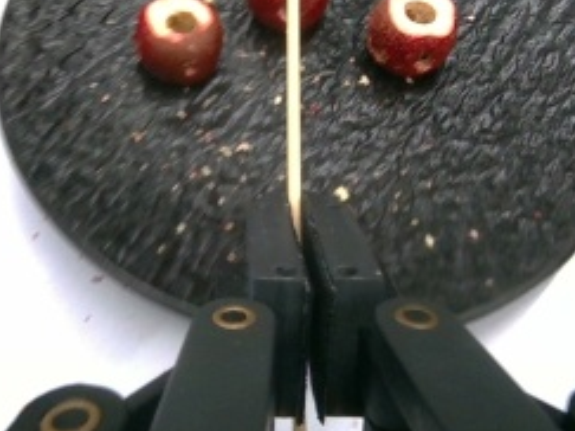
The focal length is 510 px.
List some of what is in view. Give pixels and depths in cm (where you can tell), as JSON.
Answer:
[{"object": "thin wooden skewer", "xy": [294, 100]}, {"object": "round black plate", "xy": [95, 159], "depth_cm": 14.9}]

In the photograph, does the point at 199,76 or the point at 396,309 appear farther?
the point at 199,76

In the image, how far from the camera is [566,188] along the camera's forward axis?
0.531ft

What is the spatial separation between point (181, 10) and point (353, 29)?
67 mm

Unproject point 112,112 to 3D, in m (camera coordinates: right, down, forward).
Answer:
(-0.057, -0.033, 0.161)

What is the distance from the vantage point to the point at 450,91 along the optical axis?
0.185m

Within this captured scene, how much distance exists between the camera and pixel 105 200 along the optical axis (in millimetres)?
143

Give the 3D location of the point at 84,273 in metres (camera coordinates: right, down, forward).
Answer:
(-0.063, 0.018, 0.152)

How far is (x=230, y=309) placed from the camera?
0.242 feet

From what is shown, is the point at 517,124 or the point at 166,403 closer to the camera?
the point at 166,403

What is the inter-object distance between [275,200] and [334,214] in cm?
1.5

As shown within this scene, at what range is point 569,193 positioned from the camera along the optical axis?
0.527ft

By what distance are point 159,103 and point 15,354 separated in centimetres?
8.9

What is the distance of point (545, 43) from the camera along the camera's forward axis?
189mm

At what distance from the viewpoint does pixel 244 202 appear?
0.156 metres

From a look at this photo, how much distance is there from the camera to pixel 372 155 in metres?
0.170

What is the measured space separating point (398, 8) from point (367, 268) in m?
0.123

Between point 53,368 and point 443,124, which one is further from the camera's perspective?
point 443,124
